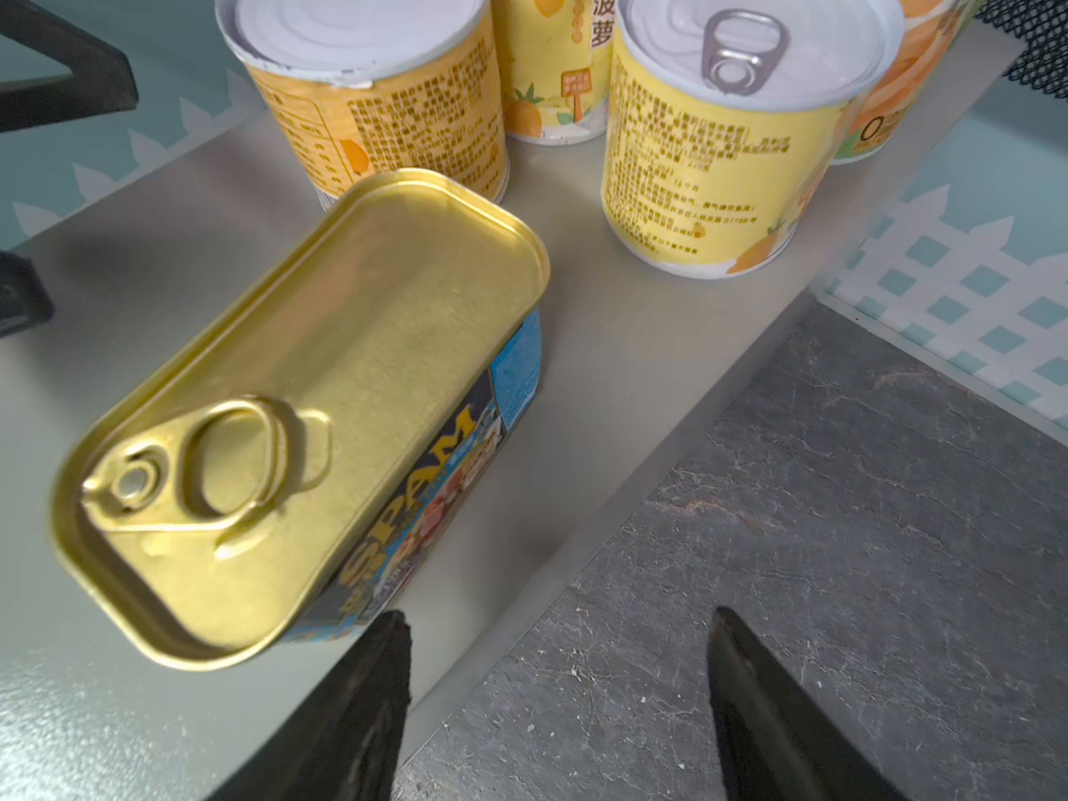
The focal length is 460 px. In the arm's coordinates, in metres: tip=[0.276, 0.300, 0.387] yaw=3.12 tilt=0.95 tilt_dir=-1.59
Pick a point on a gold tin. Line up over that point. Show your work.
Gold tin: at (260, 493)
Going straight down, the gripper lands at: (551, 640)
Error right in the picture ≈ -0.052 m
Error up in the picture ≈ 0.022 m
Picture right, in the arm's axes = (cos(yaw), sin(yaw)) = (cos(3.12), sin(3.12)) = (-1.000, 0.022)
Picture up, in the arm's axes = (-sin(yaw), cos(yaw)) = (-0.022, -1.000)
Move = error right · picture right + error up · picture up = -0.052 · (-1.000, 0.022) + 0.022 · (-0.022, -1.000) = (0.052, -0.023) m
Goal = tip + move = (0.276, 0.300) + (0.052, -0.023) = (0.328, 0.277) m
Distance to move = √(0.052² + (-0.023)²) = 0.057 m
Lined up to begin with (within 0.02 m)? 0.057 ≥ 0.02, so no
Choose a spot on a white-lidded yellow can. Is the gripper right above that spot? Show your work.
White-lidded yellow can: at (745, 69)
Going straight down, the gripper lands at: (551, 640)
Error right in the picture ≈ 0.047 m
Error up in the picture ≈ 0.119 m
Picture right, in the arm's axes = (cos(yaw), sin(yaw)) = (cos(3.12), sin(3.12)) = (-1.000, 0.022)
Picture up, in the arm's axes = (-sin(yaw), cos(yaw)) = (-0.022, -1.000)
Move = error right · picture right + error up · picture up = 0.047 · (-1.000, 0.022) + 0.119 · (-0.022, -1.000) = (-0.050, -0.118) m
Goal = tip + move = (0.276, 0.300) + (-0.050, -0.118) = (0.226, 0.182) m
Distance to move = √((-0.050)² + (-0.118)²) = 0.128 m
Lined up (within 0.02 m)? 0.128 ≥ 0.02, so no
